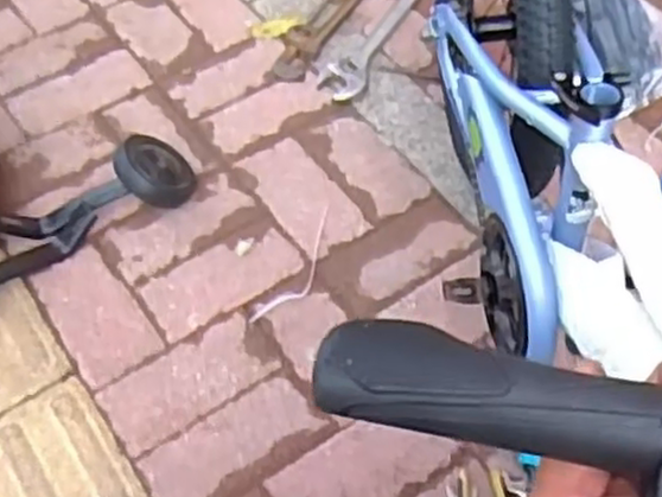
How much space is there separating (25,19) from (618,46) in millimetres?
928

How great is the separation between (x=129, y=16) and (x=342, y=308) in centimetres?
67.3

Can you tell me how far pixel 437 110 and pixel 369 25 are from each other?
200 mm

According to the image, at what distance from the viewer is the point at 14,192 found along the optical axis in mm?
1161

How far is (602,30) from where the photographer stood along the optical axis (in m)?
1.239

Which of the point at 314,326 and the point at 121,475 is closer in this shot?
the point at 121,475

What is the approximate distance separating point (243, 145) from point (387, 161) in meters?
0.203

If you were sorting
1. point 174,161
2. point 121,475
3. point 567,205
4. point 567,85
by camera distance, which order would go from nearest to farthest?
point 567,85 → point 567,205 → point 121,475 → point 174,161

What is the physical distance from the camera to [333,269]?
3.531 ft

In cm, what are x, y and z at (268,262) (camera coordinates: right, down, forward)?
(-7.8, 1.8, 108.5)

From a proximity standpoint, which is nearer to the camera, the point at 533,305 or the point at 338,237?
the point at 533,305

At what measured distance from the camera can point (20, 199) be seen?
3.797 feet

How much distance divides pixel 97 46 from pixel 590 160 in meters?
0.913

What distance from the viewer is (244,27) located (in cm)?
135.3

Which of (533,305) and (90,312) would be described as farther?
(90,312)

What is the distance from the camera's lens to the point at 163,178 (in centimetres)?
111.8

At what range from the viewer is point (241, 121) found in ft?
4.067

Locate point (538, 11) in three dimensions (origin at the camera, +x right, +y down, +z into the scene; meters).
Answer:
(0.195, -0.224, 0.817)

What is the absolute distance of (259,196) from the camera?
3.776 feet

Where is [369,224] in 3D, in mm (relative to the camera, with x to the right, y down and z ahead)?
(50, -31, 1119)

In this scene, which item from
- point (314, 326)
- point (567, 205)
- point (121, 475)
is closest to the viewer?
point (567, 205)

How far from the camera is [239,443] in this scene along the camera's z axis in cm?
93.7

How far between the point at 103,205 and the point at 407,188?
1.307 feet
